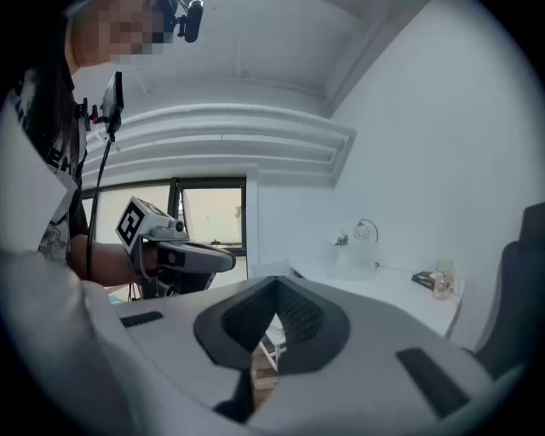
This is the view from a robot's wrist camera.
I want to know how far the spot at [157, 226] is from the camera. approximately 163mm
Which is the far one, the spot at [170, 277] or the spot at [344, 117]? the spot at [344, 117]
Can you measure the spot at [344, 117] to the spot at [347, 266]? approximately 1535mm
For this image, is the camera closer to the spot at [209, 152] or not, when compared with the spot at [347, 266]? no
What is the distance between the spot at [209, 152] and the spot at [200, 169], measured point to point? approximately 220mm
